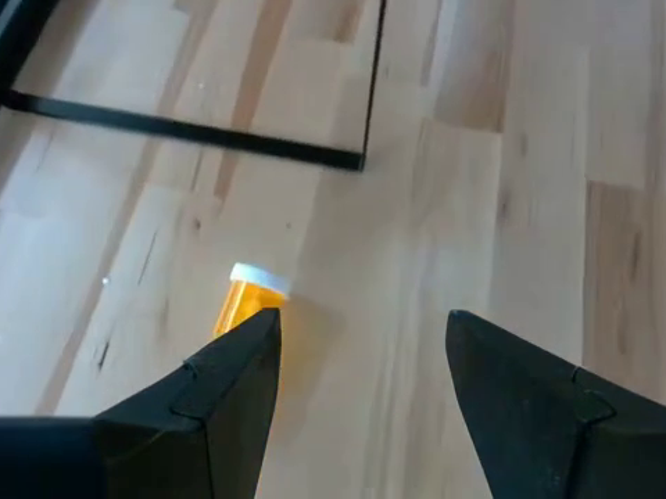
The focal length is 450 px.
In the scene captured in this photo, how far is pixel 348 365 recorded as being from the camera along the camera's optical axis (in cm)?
19.5

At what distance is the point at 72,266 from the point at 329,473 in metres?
0.149

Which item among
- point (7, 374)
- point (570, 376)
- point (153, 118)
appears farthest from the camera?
point (153, 118)

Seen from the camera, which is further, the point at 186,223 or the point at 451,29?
the point at 451,29

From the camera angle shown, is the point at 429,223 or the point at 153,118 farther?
the point at 153,118

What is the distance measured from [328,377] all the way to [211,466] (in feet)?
0.451

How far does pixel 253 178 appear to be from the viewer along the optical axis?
22.7 cm

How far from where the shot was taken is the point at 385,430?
186 millimetres

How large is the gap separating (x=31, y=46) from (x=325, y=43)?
168 mm

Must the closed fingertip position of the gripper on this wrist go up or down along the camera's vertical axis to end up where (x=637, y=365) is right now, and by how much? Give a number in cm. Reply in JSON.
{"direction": "down", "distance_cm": 3.1}

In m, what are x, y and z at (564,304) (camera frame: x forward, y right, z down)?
(0.205, 0.106, 0.025)

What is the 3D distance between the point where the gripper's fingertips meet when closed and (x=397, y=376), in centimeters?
9.3

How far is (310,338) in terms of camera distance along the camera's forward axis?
0.199 metres

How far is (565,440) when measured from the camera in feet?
0.206

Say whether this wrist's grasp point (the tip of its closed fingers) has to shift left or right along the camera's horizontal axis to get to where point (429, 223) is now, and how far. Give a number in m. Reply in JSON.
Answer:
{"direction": "right", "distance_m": 0.037}

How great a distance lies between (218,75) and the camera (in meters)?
0.250

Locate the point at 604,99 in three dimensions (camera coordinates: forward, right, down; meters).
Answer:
(0.244, 0.148, -0.082)

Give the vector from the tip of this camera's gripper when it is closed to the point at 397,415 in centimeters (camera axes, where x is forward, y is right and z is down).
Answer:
(7.9, 1.7, 5.0)

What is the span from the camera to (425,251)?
21.3 centimetres

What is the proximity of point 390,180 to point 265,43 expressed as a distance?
11.2 centimetres

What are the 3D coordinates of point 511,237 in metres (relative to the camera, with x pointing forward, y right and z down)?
(0.216, 0.086, -0.006)

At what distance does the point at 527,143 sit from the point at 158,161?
0.191m

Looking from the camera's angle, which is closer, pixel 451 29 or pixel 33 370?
pixel 33 370

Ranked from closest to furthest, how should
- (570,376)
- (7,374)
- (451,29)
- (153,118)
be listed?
1. (570,376)
2. (7,374)
3. (153,118)
4. (451,29)

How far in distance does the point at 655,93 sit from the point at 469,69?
102 mm

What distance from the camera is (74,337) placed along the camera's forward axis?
19.8 centimetres

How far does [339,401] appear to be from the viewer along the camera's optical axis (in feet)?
0.623
